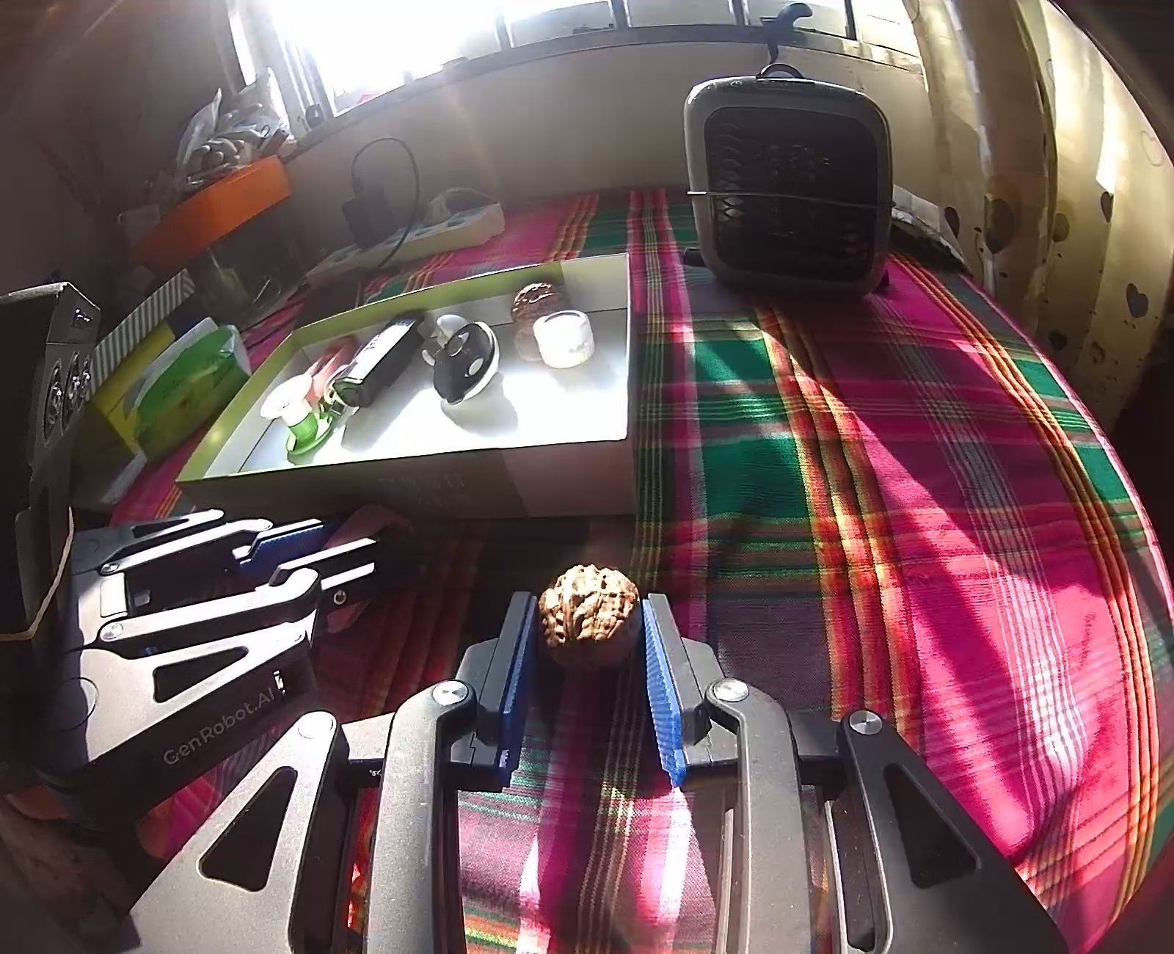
Estimate how far from the lens the box at (544, 442) is. (Unit: cm) Roughly is fine.
=> 13 cm.
depth from camera for the walnut at (593, 624)
(Unit: cm) Roughly is fine.
=> 11 cm.
How far off is the plaid cloth from whoever took this picture? (Unit: cm) Roughly is fine.
=> 13 cm.
